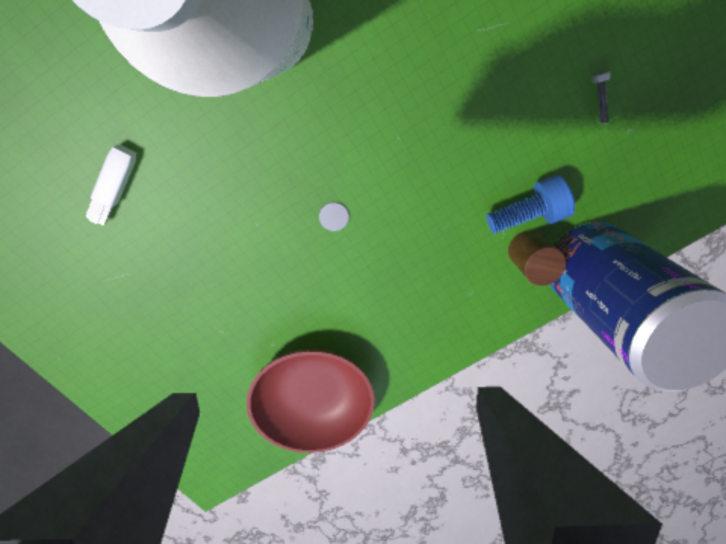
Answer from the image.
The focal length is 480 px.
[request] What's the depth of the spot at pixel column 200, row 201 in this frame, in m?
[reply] 0.331 meters, roughly.
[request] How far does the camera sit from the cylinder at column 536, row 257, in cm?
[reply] Depth: 32.5 centimeters.
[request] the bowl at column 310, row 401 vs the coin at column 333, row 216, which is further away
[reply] The bowl is more distant.
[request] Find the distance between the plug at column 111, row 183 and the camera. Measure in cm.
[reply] Depth: 31.0 centimeters.
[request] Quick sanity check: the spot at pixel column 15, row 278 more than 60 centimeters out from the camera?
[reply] No.
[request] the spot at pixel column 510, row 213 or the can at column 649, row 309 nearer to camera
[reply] I'd say the can at column 649, row 309.
